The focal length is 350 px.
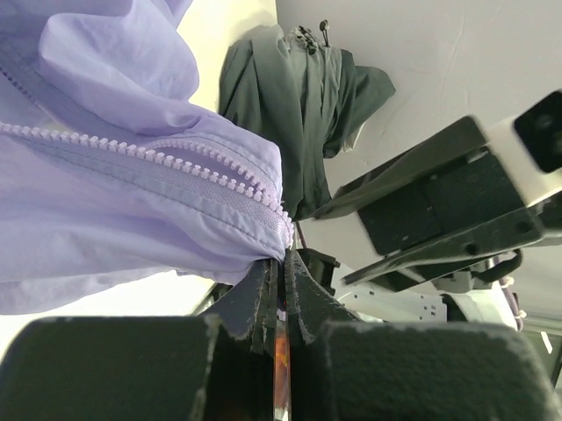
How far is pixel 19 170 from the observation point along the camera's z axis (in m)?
0.128

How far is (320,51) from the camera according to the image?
54.6 centimetres

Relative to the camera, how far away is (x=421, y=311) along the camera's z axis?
20.28 inches

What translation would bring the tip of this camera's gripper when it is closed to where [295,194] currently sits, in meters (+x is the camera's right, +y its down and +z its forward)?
(0.020, -0.046, 0.347)

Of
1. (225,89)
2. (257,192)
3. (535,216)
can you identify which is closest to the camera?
(257,192)

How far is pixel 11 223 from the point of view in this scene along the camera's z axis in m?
0.129

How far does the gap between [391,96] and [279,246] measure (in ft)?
1.982

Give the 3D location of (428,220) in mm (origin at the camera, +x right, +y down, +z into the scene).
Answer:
(102, 5, 239)

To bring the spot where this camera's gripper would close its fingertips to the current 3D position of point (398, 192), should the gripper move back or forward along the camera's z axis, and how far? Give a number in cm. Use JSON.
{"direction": "forward", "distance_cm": 9.5}

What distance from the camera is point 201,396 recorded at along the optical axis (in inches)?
1.16

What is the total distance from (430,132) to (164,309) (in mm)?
579

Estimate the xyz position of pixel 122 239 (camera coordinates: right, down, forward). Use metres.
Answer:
(-0.062, 0.010, 0.134)

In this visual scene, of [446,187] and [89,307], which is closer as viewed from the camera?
[446,187]

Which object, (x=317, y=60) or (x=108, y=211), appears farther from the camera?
(x=317, y=60)

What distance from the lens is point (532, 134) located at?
21.3cm

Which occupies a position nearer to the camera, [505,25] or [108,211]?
[108,211]

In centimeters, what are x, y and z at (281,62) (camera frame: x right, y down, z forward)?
(0.0, -21.6, 48.9)

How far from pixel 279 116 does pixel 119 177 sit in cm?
38.7

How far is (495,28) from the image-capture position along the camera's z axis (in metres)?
0.576

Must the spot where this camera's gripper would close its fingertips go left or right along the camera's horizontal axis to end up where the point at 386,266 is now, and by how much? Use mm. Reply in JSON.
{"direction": "right", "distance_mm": 59}

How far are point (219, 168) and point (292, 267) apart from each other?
0.049 metres

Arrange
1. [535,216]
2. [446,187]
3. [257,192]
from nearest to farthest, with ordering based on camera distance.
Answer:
[257,192], [535,216], [446,187]

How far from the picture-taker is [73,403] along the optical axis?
1.13 inches

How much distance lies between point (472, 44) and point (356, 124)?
0.796ft

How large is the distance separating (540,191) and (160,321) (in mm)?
248

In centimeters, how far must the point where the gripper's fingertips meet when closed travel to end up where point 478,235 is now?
12.9

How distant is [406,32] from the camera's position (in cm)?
62.5
